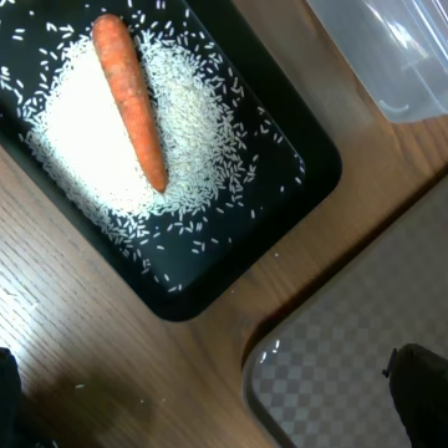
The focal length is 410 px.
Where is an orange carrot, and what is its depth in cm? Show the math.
Location: (115, 47)
Endpoints: (119, 109), (148, 97)
Span in the image = sqrt((148 - 119)**2 + (109 - 97)**2) = 31 px
Real span ~ 2.2 cm
Depth = focal length * real span / span in the image = 410 * 2.2 / 31 = 29.1 cm
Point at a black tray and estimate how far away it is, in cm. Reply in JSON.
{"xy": [303, 157], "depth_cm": 34.2}
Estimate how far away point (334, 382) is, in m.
0.364
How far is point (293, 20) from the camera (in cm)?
34.0
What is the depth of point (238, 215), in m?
0.334
